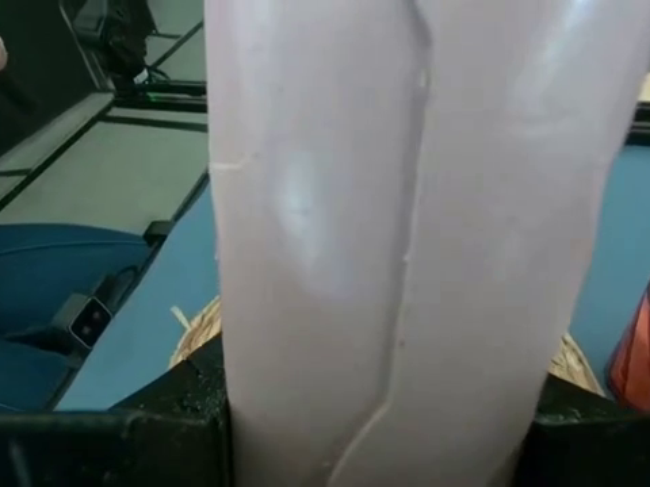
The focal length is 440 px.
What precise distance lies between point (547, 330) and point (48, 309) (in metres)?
0.711

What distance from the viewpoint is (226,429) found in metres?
0.063

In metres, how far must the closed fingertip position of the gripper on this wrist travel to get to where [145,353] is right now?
0.372

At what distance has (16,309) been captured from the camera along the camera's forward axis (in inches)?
23.39

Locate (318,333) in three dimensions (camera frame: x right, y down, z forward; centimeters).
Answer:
(-0.1, 1.3, 6.1)

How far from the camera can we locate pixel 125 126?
2228 millimetres

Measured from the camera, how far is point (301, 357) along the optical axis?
0.063 meters

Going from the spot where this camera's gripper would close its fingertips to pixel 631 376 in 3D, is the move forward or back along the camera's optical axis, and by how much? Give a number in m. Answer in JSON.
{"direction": "forward", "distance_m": 0.231}

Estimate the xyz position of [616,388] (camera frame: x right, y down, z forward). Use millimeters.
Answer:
(231, 116, 362)

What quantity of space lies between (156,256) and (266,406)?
1.599ft

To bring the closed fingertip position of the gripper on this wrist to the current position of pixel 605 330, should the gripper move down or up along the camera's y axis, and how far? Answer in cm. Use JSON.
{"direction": "down", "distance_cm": 5.9}

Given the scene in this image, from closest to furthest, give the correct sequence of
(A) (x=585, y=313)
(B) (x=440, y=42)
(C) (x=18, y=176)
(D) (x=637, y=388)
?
1. (B) (x=440, y=42)
2. (D) (x=637, y=388)
3. (A) (x=585, y=313)
4. (C) (x=18, y=176)

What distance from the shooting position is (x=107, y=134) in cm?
218.9

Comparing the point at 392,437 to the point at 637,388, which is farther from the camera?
the point at 637,388

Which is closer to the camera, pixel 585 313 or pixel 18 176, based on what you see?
pixel 585 313

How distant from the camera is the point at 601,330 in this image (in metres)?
0.407

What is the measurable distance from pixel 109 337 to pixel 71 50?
247.2 centimetres

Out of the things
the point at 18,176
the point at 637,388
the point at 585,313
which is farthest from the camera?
the point at 18,176

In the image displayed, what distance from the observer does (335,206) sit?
0.187 feet

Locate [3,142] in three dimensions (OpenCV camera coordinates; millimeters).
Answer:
(-1646, -517, 2084)

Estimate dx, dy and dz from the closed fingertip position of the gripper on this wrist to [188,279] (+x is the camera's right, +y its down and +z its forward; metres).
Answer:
(-0.157, 0.022, 0.373)

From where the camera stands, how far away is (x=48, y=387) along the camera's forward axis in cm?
53.1

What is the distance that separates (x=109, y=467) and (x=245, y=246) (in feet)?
0.111

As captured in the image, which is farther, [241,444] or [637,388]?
[637,388]

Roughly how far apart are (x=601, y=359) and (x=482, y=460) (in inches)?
15.38

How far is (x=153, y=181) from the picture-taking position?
6.104 feet
